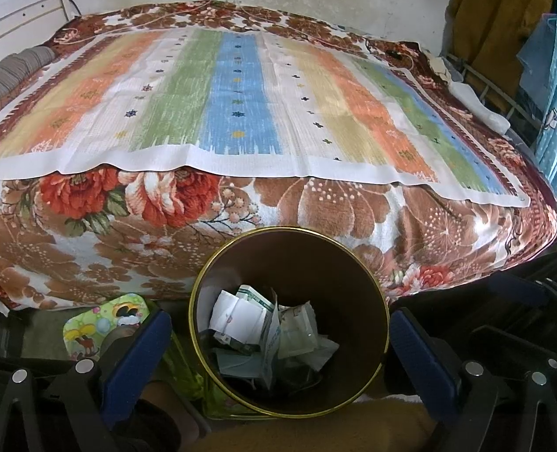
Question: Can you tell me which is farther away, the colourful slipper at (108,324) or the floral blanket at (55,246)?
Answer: the colourful slipper

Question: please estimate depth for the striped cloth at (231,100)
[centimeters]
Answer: 45.7 cm

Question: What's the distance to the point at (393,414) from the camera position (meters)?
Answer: 0.272 m

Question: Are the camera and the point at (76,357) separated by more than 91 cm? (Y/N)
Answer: N

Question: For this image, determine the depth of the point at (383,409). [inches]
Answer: 11.3 in

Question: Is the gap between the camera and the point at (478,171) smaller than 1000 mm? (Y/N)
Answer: Y

